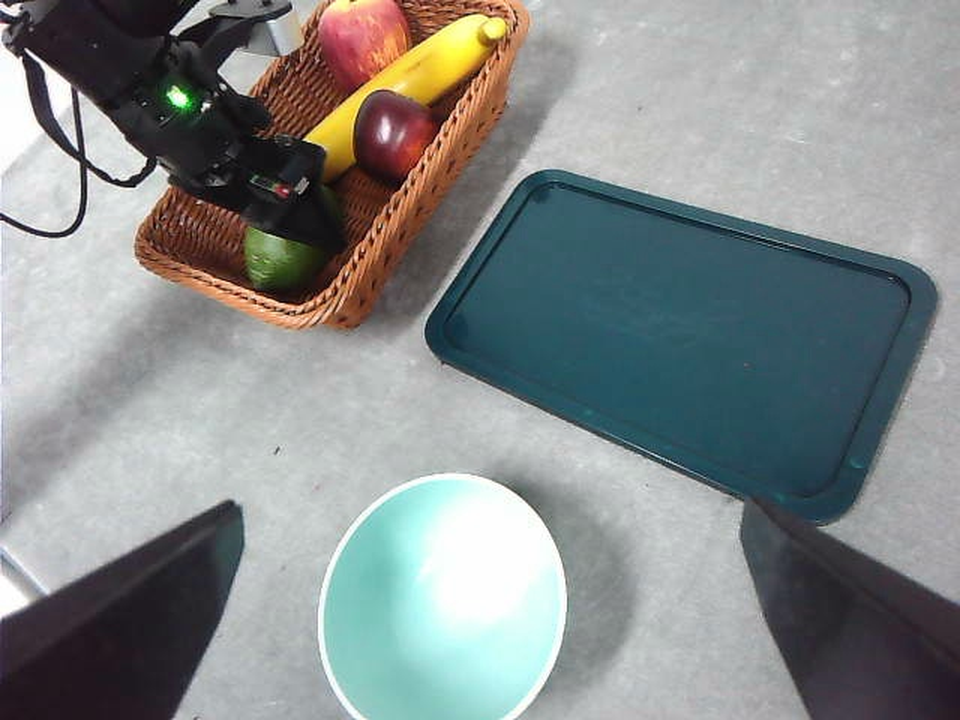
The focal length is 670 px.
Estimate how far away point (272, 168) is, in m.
0.405
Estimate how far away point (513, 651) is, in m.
0.334
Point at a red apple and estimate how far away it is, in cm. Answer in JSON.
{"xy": [366, 36], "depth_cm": 51.0}
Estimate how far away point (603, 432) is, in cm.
38.4
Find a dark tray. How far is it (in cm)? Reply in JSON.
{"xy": [683, 330], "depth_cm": 40.2}
